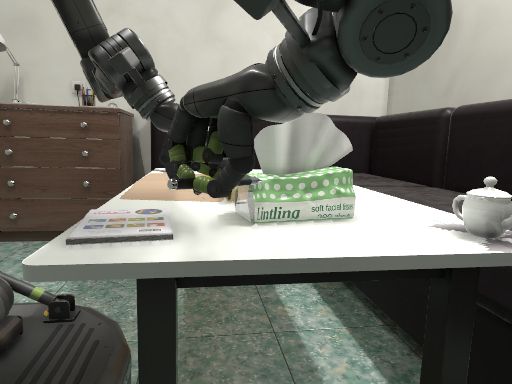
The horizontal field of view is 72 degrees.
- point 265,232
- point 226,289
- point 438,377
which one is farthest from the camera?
point 226,289

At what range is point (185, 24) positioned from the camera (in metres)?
2.461

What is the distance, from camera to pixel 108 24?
2.382 metres

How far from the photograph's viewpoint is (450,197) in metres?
1.461

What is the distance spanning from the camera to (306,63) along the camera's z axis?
24.5 cm

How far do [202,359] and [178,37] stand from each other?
85.18 inches

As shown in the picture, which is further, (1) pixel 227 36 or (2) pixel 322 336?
(1) pixel 227 36

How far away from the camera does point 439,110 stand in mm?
1862

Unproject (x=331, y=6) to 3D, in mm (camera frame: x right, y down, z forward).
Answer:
(46, -113, 215)

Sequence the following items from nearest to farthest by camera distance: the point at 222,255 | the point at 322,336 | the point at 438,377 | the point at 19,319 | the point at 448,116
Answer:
the point at 222,255 → the point at 438,377 → the point at 19,319 → the point at 322,336 → the point at 448,116

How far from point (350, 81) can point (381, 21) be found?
0.047m

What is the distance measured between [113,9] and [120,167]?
1120mm

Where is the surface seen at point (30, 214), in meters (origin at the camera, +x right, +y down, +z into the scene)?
(-1.319, 0.132, 2.063)

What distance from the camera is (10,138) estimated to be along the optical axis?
1988 mm

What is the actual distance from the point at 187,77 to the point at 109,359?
2.210 m

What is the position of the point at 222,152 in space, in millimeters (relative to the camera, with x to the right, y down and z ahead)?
(-32, -38, 340)

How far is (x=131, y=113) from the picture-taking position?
2.393 meters

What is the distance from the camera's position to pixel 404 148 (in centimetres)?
214.5

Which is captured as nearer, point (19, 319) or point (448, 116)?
point (19, 319)

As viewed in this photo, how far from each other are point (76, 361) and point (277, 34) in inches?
97.67

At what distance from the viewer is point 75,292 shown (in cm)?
144.0

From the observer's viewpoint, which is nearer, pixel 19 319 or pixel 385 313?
pixel 19 319

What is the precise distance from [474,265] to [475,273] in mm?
112
